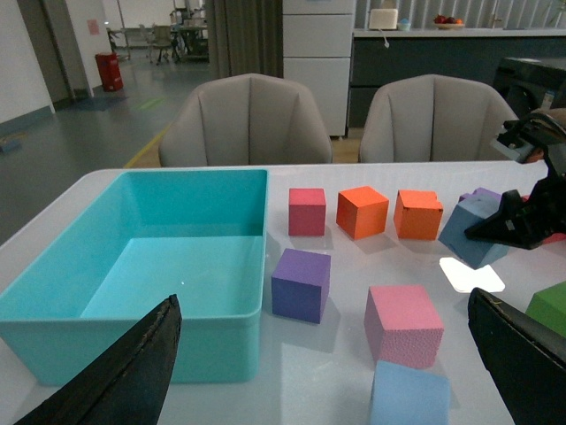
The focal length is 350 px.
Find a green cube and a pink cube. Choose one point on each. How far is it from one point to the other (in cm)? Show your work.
Green cube: at (546, 305), depth: about 36.1 cm
Pink cube: at (307, 203), depth: about 55.6 cm
Gap across the image: about 26.0 cm
Depth gap = 55.6 - 36.1 = 19.5 cm
Total distance = sqrt(gap across the image^2 + depth gap^2) = sqrt(26.0^2 + 19.5^2) = 32.5 cm
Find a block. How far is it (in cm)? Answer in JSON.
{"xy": [403, 327], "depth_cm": 33.4}
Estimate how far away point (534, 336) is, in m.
0.076
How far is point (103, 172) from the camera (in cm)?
82.0
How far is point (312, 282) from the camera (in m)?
0.390
